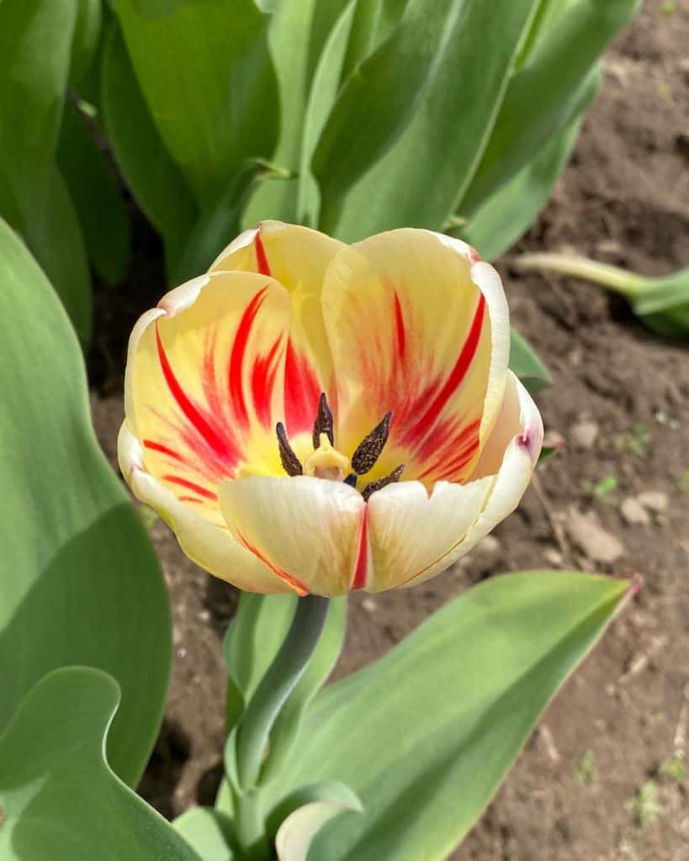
Estimate the distance from the camera to the green stem @ [278, 688]. (Unit: metres) No need to be exact. Number only.

0.28

Are the camera and the tulip petal @ [418, 351] separated by more than 0.1 m?

yes

In terms of distance to the camera, which is greater: the spot at pixel [206, 176] or the spot at pixel [299, 379]?

spot at pixel [206, 176]

Give an estimate of the distance between the tulip petal @ [418, 351] and the tulip flower @ [329, 411]. (Unit: metres) No need to be exact. Number only.

0.02

Which is farther out, the spot at pixel [22, 728] or the spot at pixel [414, 181]?

spot at pixel [414, 181]

What depth would a depth sensor at the camera report for the tulip flower? (Unit: metres) No need to be exact. Number only.

0.27

Based on this photo, what's the distance between the green stem @ [278, 688] and the spot at pixel [414, 181]? (Unit: metres) No need to be exact. Number only.

0.17

